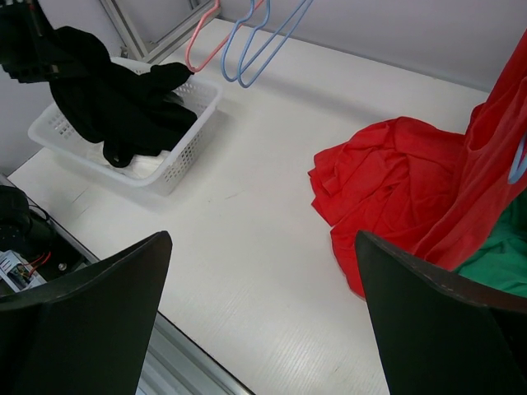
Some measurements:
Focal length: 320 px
Should a rope on the red garment at [412, 183] be pulled rightwards to centre it in the frame?
Options: yes | no

no

If you covered the left half of this photo with your hand, would most of the green garment at [498, 267] still be visible?
Options: no | yes

yes

If someone looks at this photo as it is, which side, left or right, should they search for the green garment at [498, 267]?
Options: left | right

right

